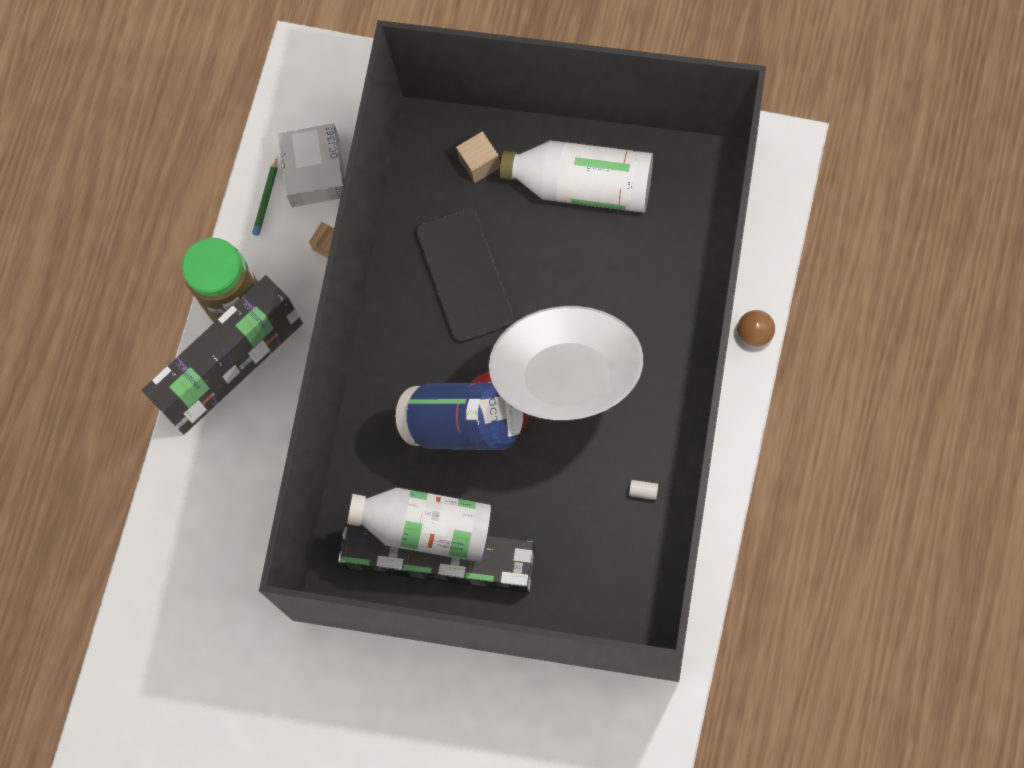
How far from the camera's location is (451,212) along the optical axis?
2016 millimetres

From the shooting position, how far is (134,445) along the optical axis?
2.634 metres

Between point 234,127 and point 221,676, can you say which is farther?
point 234,127

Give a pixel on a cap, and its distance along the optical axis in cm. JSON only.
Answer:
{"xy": [643, 489], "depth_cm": 189.4}

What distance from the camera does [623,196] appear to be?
1.953 meters

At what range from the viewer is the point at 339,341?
1910 millimetres

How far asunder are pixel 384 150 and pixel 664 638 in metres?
0.601

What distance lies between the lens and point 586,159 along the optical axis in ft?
6.409

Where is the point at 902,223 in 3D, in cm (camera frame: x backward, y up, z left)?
(-264.3, 22.9, -55.8)

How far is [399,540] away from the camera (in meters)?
1.815

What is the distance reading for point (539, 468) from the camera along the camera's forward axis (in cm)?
192.6

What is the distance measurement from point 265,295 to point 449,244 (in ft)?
0.701

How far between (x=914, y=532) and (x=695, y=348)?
0.707 metres

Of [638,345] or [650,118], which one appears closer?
[638,345]

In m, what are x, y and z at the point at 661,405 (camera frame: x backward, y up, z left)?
(-1.936, -0.022, -0.156)

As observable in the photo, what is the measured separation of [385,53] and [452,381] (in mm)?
351

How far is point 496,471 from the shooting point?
1.929m

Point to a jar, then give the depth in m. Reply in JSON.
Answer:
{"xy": [216, 275], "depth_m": 1.888}

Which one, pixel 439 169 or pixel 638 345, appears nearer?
pixel 638 345
